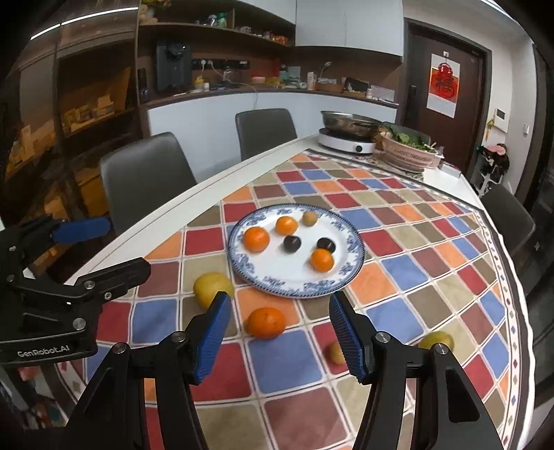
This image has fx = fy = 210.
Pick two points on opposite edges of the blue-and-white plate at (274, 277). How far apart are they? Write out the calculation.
Real span ≈ 21.2 cm
Edges: (228, 246), (363, 255)
Apparent span = √((363 − 228)² + (255 − 246)²) = 135 px
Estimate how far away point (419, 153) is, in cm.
58.6
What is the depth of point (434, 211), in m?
0.463
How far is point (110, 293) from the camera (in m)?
0.089
